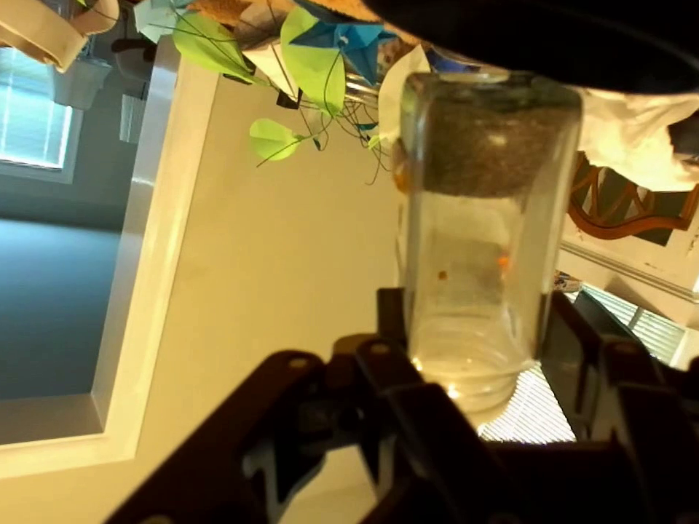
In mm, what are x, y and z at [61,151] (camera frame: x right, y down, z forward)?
(-2451, -947, 4668)

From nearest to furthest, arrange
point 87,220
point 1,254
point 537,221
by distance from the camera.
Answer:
point 537,221 → point 1,254 → point 87,220

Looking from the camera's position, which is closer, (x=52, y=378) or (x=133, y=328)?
(x=133, y=328)

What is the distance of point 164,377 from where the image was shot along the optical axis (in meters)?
1.823

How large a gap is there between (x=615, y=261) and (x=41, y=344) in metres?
3.290

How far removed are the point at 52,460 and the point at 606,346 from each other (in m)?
1.988

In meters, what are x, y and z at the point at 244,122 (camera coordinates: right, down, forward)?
(-0.317, -0.423, 1.634)

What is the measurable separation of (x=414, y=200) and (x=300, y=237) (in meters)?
1.744

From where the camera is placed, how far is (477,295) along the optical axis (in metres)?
0.146

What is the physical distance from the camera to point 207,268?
1.747m

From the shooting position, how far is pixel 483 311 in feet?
0.482

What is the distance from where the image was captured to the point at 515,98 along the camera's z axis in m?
0.129

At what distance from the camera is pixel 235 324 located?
1876mm

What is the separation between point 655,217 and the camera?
49.05 inches

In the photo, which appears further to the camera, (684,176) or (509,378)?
(684,176)

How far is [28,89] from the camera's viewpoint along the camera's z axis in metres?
4.445

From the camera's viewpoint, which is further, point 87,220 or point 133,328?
point 87,220

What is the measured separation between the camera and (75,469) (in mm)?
1779

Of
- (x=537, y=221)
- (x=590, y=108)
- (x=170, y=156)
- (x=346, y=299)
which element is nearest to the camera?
(x=537, y=221)

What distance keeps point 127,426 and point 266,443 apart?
1944 millimetres

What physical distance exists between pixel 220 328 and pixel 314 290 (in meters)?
0.359

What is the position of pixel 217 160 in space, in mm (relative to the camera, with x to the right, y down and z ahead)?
(-399, -308, 1639)

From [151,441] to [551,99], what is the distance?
202.4cm
